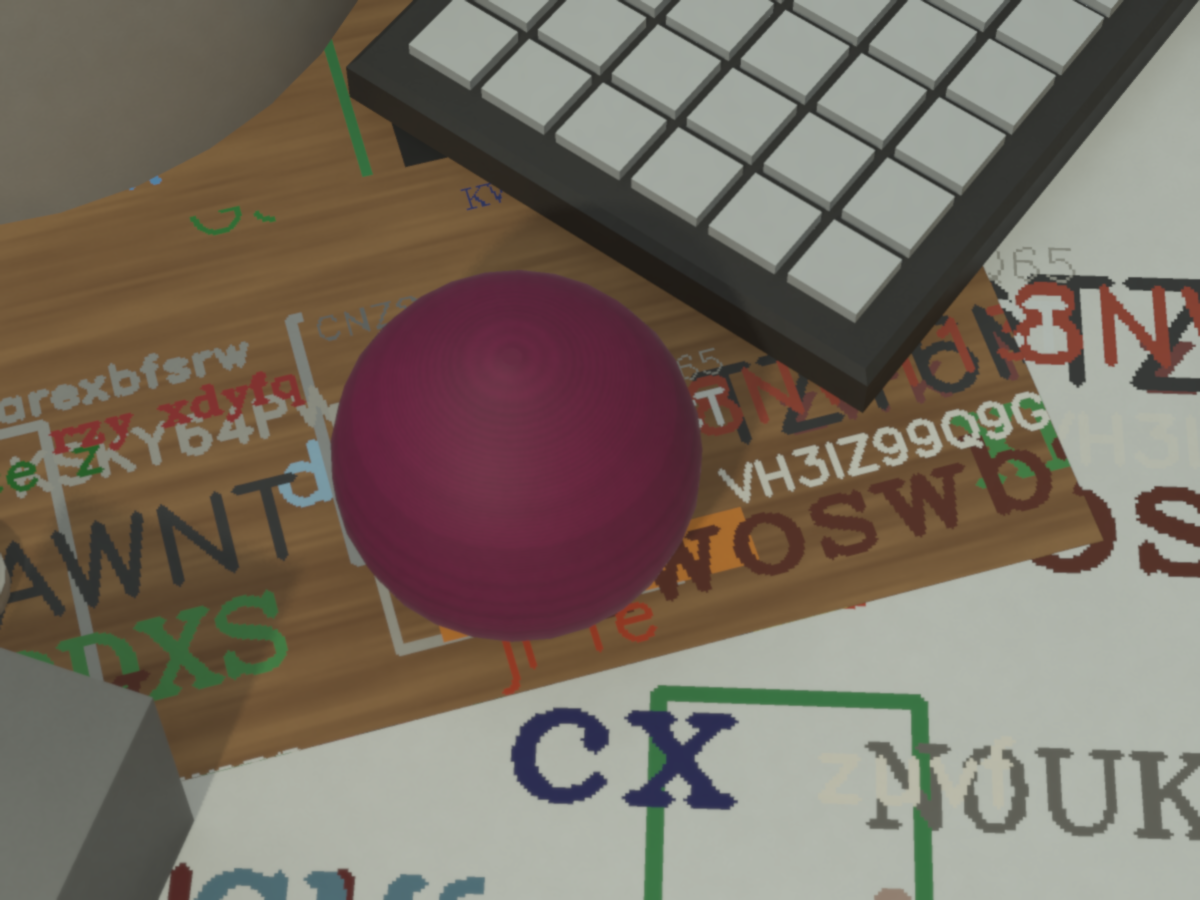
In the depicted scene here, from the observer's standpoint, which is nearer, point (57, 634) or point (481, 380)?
point (481, 380)

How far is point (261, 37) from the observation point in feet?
1.77

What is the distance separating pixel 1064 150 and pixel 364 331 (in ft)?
0.48

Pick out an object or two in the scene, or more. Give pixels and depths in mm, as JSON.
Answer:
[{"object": "ball", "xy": [516, 456], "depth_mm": 442}]

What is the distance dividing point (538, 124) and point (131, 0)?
8.6 cm

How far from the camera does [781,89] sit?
1.777 feet

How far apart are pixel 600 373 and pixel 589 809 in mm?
83

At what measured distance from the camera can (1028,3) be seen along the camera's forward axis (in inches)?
21.66

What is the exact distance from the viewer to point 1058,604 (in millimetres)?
499

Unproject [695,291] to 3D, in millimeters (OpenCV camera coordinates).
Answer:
(19, -31, 524)

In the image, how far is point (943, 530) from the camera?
0.51m

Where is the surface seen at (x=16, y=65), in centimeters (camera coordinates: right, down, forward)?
(-11.0, -7.3, 50.0)

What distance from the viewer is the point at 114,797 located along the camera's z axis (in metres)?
0.43

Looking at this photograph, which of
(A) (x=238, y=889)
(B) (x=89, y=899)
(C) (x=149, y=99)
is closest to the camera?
(B) (x=89, y=899)

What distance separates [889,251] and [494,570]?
12.1 cm

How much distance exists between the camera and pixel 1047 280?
0.54 m

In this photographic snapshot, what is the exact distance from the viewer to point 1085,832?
1.559 feet

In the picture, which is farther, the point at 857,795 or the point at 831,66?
the point at 831,66
